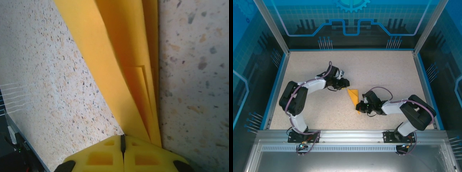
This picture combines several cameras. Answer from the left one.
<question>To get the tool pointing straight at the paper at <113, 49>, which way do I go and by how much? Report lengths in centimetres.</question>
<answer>Left 0.5cm; up 5.6cm</answer>
